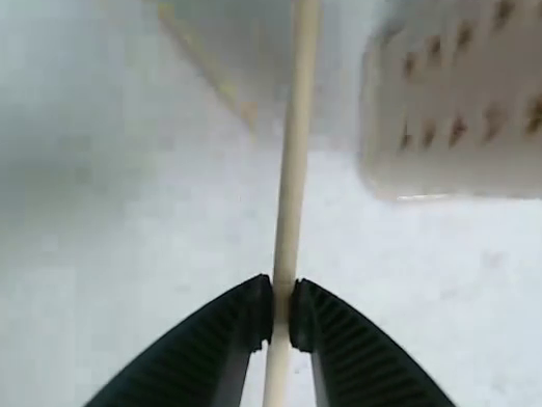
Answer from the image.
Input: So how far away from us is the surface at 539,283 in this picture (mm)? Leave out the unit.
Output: 234
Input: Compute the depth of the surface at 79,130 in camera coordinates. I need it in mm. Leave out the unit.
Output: 181
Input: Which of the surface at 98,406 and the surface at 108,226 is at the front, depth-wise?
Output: surface at 98,406
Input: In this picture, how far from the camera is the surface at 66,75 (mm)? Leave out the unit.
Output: 178
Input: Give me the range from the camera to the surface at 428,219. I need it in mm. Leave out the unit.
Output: 216
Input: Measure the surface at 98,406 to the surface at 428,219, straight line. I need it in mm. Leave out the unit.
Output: 171
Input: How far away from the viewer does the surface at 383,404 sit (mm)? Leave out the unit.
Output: 84
